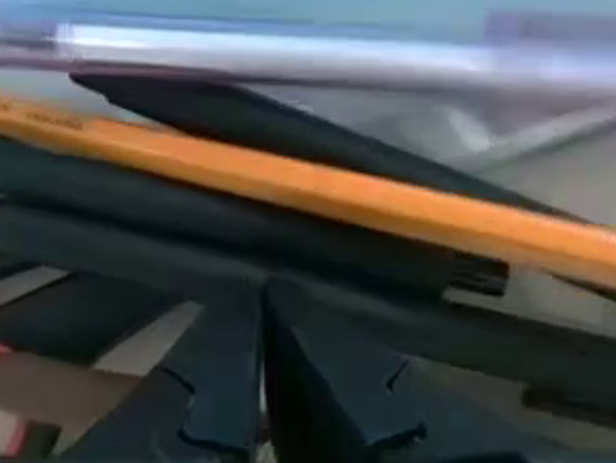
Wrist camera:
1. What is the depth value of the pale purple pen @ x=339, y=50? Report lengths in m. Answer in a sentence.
The camera is 0.116 m from the pale purple pen @ x=339, y=50.
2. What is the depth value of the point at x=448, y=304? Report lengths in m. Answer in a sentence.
The camera is 0.115 m from the point at x=448, y=304.
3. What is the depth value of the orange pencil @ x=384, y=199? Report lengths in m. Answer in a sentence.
The camera is 0.106 m from the orange pencil @ x=384, y=199.
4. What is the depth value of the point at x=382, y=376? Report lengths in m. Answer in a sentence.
The camera is 0.075 m from the point at x=382, y=376.
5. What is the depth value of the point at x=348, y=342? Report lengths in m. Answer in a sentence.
The camera is 0.083 m from the point at x=348, y=342.
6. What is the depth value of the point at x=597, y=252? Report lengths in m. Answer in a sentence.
The camera is 0.104 m from the point at x=597, y=252.
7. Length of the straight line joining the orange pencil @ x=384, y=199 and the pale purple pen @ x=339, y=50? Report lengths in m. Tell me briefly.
Straight line: 0.028 m.
